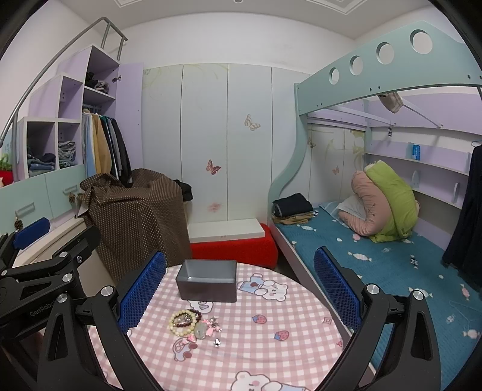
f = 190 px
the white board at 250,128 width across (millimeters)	393
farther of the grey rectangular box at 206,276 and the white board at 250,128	white board
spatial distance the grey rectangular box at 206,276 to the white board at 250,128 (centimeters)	138
